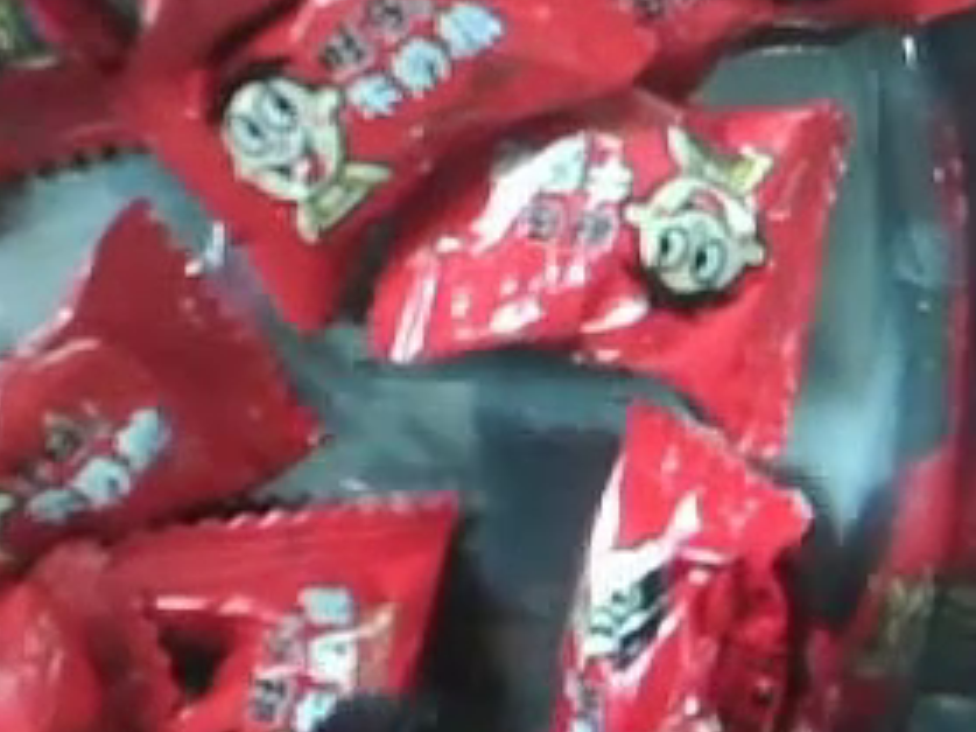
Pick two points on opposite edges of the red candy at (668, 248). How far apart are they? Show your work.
Physical size ≈ 3.6 cm
Endpoints: (450, 193), (816, 286)
Size in the image = √((816 - 450)² + (286 - 193)²) = 378 px
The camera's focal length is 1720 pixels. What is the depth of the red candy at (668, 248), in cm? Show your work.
Depth = focal length × physical size / size in the image = 1720 × 3.6 / 378 = 16.4 cm
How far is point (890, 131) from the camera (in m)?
0.172
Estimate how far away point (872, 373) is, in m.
0.172
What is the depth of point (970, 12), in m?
0.164
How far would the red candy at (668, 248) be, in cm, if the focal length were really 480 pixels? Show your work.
Depth = focal length × physical size / size in the image = 480 × 3.6 / 378 = 4.6 cm
